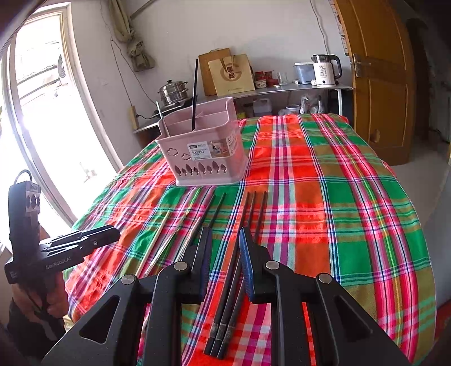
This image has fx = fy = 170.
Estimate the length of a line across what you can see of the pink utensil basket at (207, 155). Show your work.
Actual span: about 15.3 cm
Edge pixels: (164, 156), (241, 137)
Span in the image = sqrt((241 - 164)^2 + (156 - 137)^2) = 79 px
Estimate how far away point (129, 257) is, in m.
0.236
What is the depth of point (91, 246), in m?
0.151
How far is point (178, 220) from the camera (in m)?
0.277
